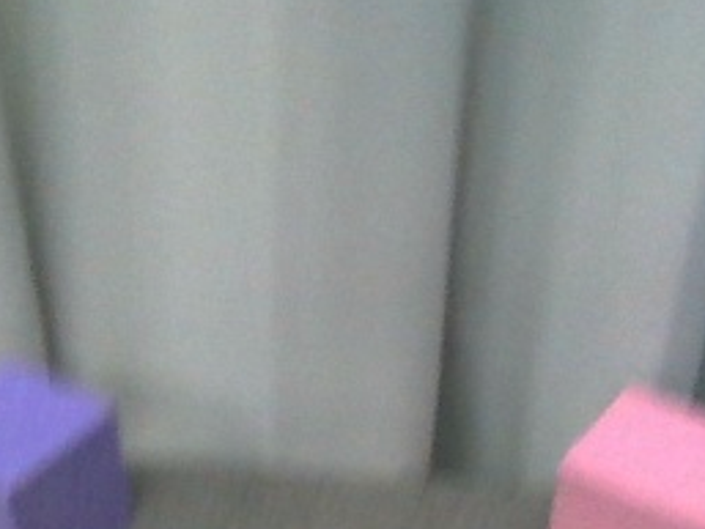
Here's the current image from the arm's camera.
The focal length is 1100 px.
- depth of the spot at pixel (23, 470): 375 millimetres
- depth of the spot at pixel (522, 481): 490 millimetres
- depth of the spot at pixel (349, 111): 387 millimetres
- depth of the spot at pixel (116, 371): 472 millimetres
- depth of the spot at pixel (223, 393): 462 millimetres
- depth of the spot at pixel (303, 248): 418 millimetres
